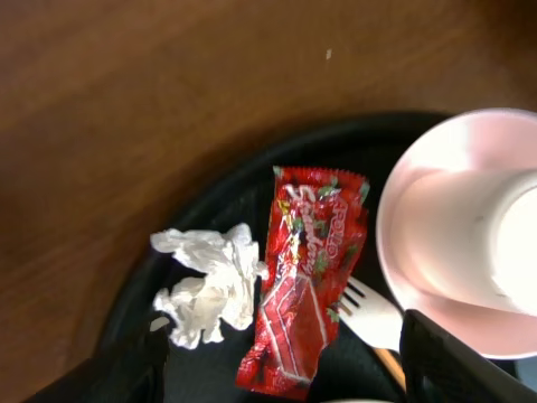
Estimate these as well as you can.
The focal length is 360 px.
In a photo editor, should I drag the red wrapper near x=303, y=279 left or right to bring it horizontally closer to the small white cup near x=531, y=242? Right.
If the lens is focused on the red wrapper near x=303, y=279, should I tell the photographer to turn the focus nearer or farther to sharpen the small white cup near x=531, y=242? Nearer.
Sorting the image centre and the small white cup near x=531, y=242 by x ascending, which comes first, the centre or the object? The centre.
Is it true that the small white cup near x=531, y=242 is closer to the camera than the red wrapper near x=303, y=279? Yes.
